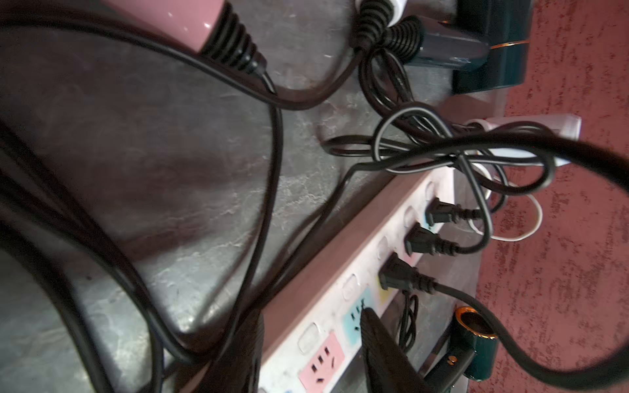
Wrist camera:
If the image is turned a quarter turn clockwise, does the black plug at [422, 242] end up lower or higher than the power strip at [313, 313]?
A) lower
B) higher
A
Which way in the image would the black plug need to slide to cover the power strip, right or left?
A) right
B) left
B
